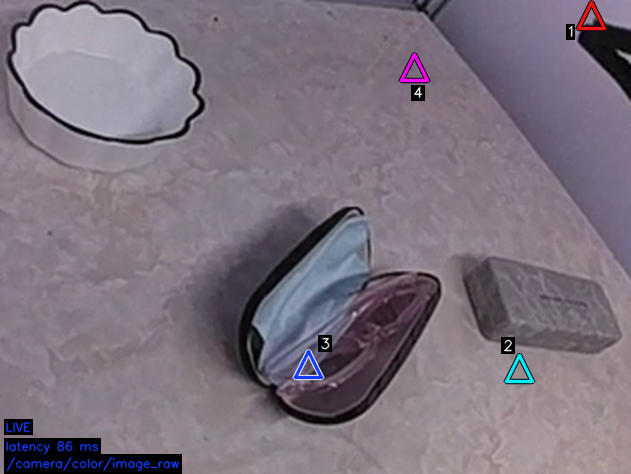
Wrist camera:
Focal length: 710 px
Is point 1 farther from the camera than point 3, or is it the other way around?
It would be point 1.
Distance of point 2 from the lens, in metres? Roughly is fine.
Roughly 0.56 metres.
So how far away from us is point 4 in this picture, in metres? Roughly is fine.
Depth: 0.79 metres.
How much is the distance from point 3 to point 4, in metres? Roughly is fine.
About 0.47 metres.
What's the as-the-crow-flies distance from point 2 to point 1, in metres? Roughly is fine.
Estimated: 0.50 metres.
